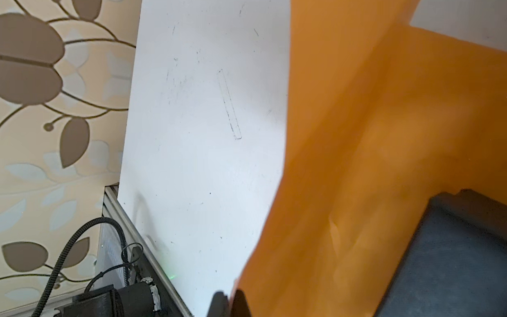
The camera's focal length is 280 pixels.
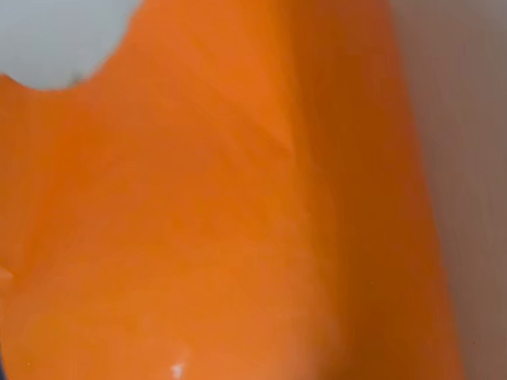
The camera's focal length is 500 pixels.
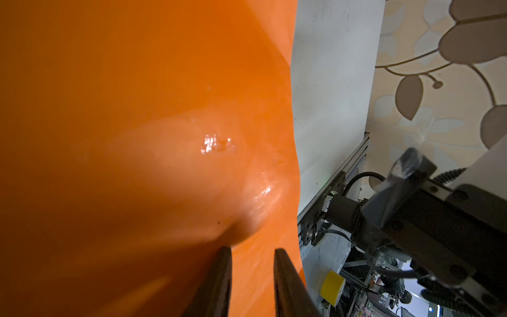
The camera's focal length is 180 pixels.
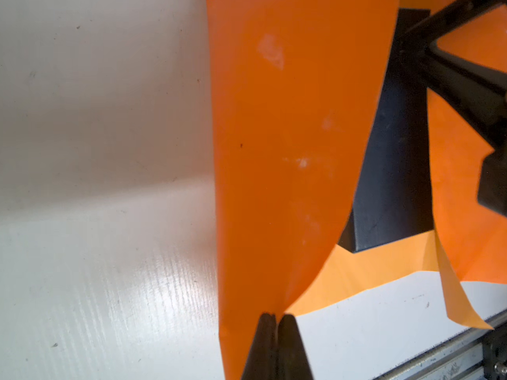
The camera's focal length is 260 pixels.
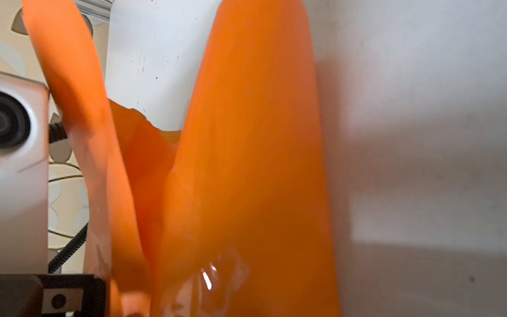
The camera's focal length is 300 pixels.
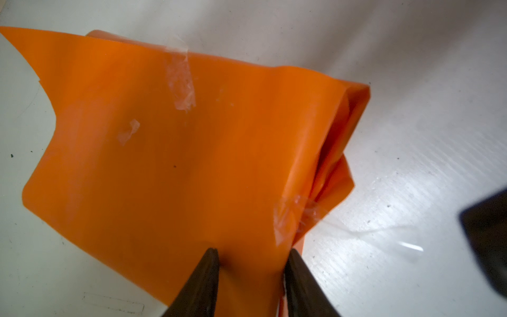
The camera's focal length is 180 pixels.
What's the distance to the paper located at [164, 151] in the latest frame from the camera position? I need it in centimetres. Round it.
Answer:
11 centimetres.
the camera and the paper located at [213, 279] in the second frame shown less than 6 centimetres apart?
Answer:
No.
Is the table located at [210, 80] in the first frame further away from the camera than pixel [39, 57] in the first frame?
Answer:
No.
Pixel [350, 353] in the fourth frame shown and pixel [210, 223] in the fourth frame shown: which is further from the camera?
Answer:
Pixel [350, 353] in the fourth frame shown.
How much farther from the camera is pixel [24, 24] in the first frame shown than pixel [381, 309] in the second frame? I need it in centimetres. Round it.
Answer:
35 centimetres.
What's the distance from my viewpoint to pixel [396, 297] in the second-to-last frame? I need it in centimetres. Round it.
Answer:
11 centimetres.
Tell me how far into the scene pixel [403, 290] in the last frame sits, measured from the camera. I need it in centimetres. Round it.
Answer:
14 centimetres.
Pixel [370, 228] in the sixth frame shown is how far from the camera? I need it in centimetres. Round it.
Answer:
14 centimetres.
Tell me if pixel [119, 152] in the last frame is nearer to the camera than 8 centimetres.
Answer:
No.
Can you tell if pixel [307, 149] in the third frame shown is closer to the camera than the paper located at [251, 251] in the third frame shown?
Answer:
No.
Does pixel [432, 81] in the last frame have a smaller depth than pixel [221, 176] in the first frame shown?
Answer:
Yes.
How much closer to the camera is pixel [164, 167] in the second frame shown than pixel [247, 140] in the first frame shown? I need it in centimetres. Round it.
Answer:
17 centimetres.
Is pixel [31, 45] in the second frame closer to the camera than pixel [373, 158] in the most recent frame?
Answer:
No.
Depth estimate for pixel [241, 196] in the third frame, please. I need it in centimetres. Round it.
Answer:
9 centimetres.
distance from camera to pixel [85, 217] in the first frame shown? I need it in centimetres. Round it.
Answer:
65 centimetres.
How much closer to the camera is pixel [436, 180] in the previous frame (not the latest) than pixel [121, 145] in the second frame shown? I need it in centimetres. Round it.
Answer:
5 centimetres.
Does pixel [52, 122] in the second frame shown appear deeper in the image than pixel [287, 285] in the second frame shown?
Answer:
Yes.
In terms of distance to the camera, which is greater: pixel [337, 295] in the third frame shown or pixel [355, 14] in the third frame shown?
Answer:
Pixel [337, 295] in the third frame shown.
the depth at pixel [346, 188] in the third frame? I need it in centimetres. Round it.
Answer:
48 centimetres.
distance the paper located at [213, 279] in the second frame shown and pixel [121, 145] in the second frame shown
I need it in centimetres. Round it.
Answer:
5 centimetres.
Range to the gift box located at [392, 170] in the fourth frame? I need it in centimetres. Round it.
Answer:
17 centimetres.
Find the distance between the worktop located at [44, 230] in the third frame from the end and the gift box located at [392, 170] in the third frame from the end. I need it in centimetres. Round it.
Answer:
23 centimetres.
